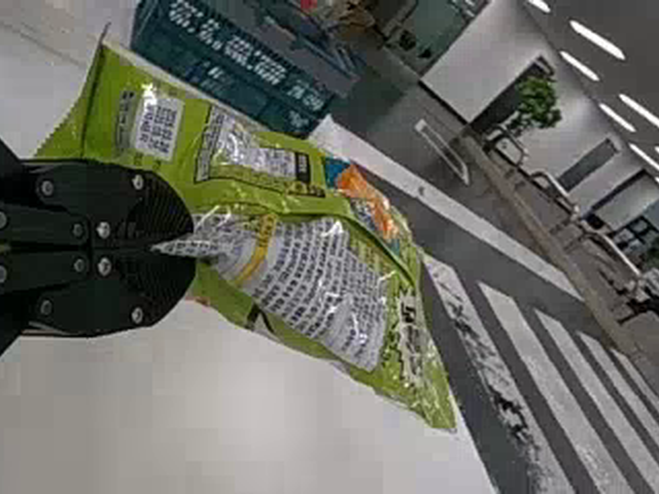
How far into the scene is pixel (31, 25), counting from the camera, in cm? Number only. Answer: 49
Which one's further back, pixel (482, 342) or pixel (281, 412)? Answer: pixel (482, 342)
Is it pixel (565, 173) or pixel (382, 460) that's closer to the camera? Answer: pixel (382, 460)
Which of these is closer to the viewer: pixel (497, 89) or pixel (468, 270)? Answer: pixel (468, 270)
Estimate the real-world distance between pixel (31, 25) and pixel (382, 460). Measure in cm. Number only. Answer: 59
